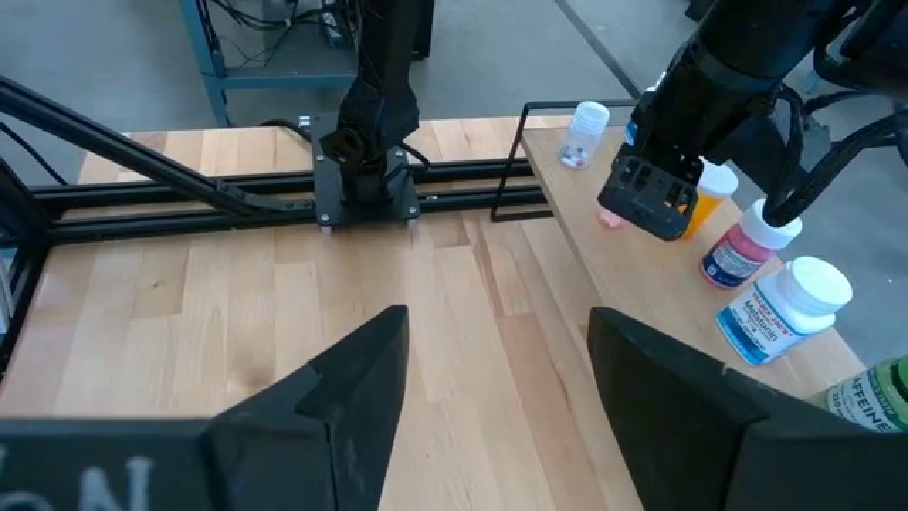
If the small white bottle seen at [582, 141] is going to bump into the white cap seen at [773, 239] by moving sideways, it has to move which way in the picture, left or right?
right
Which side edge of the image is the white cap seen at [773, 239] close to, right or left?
right
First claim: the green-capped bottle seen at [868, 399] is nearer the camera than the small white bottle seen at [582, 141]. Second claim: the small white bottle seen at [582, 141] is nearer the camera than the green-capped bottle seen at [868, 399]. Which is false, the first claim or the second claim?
the second claim
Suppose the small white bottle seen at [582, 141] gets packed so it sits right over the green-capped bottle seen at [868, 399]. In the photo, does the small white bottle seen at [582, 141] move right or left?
right
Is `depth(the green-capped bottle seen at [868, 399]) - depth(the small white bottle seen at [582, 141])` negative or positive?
negative
